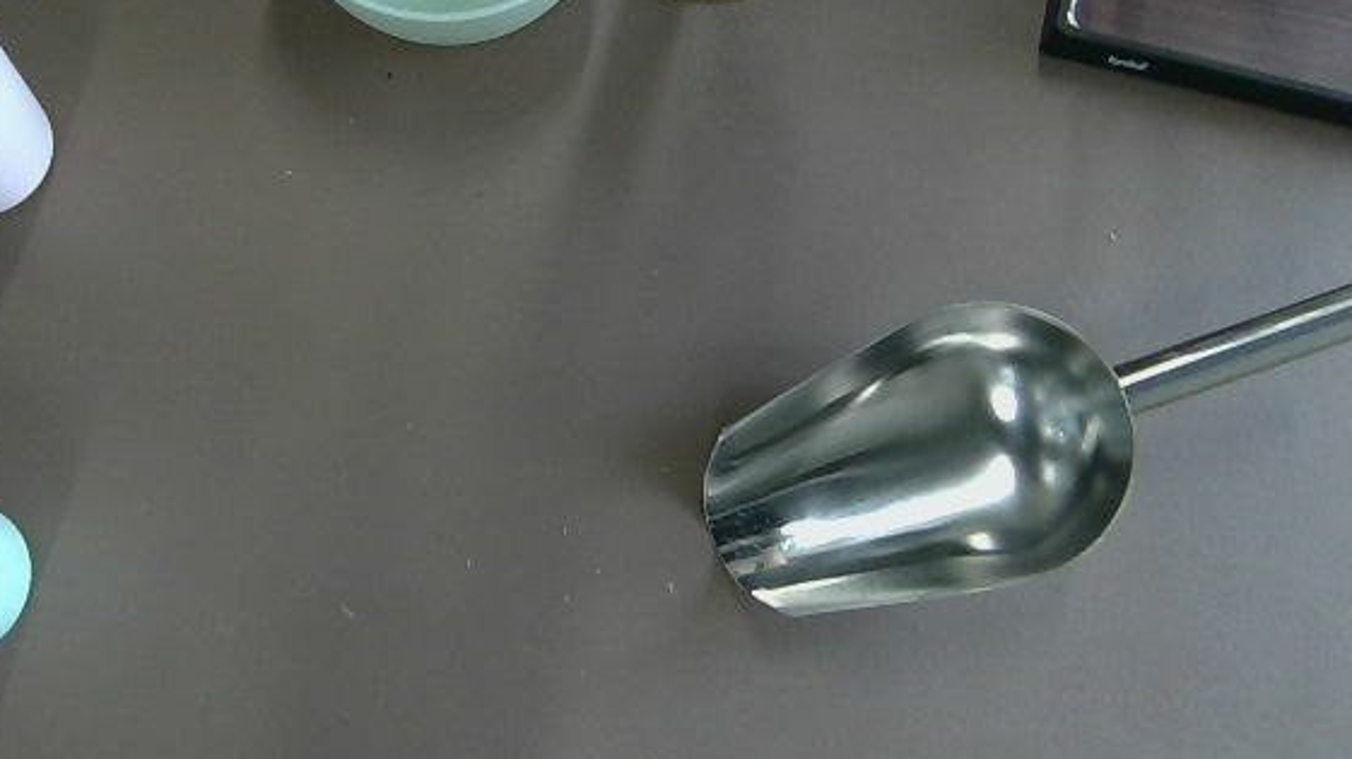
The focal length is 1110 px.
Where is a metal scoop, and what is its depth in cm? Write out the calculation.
Location: (953, 461)
Edge pixels: (1015, 307), (1051, 567)
Size in the image = sqrt((1051 - 1015)**2 + (567 - 307)**2) = 262 px
Real size ~ 9.1 cm
Depth = focal length * real size / size in the image = 1110 * 9.1 / 262 = 38.6 cm
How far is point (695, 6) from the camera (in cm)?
47.1
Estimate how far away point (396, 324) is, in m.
0.44
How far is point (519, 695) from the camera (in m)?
0.40
